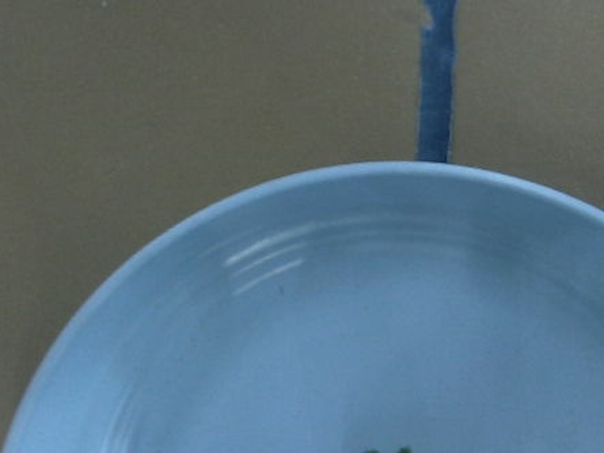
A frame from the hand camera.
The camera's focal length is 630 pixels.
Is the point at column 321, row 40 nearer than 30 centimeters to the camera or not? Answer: Yes
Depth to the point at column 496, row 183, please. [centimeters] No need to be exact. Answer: ~14 centimeters
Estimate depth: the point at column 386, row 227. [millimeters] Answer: ~161 millimeters
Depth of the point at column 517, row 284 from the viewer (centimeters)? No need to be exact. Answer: ~16 centimeters
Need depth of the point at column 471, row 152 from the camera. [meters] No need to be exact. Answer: ~0.17 meters
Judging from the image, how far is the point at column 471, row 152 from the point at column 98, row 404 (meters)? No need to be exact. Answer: ~0.12 meters
